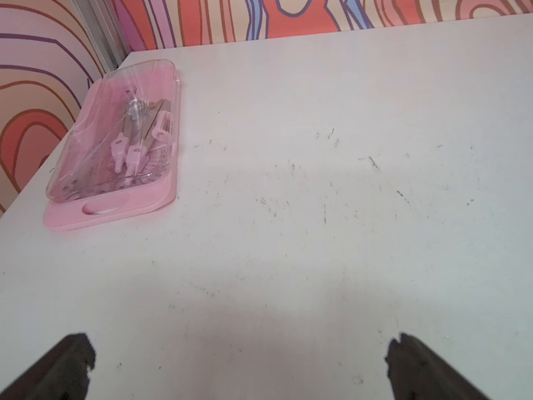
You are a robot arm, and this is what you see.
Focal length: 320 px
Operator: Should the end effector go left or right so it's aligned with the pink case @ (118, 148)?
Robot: left
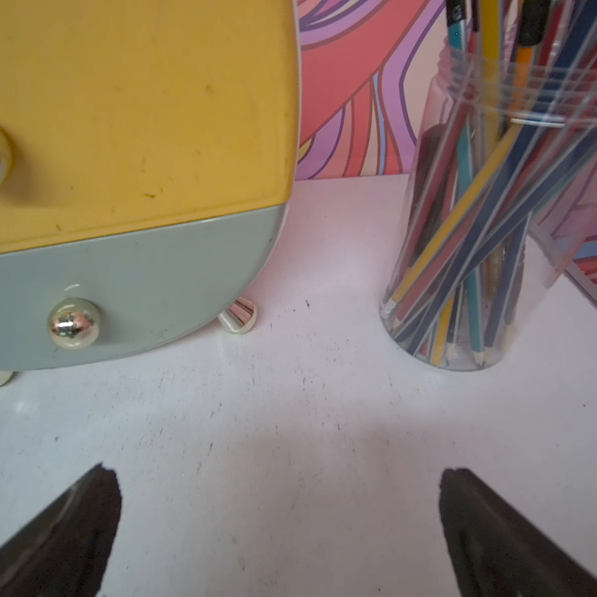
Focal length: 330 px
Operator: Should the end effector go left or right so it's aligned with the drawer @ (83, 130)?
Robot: left
